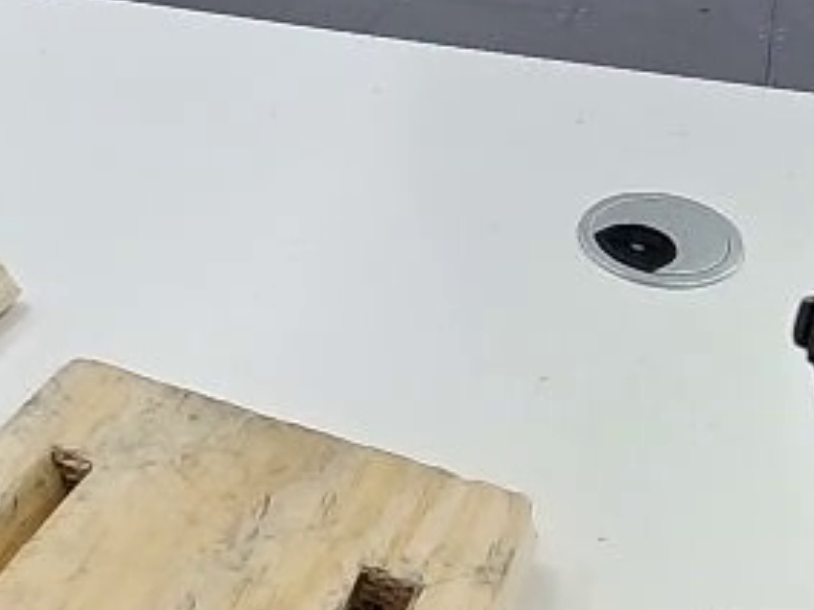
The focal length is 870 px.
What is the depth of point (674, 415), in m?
0.260
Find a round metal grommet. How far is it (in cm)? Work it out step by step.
Position in the image: (651, 237)
Opposite edges: (579, 240), (740, 240)
Size in pixels = 740 − 579 = 161 px
Real size ≈ 5.9 cm
Depth = focal length × real size ÷ size in pixels = 870 × 5.9 ÷ 161 = 31.9 cm
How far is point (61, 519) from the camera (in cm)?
20.7
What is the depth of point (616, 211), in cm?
34.0
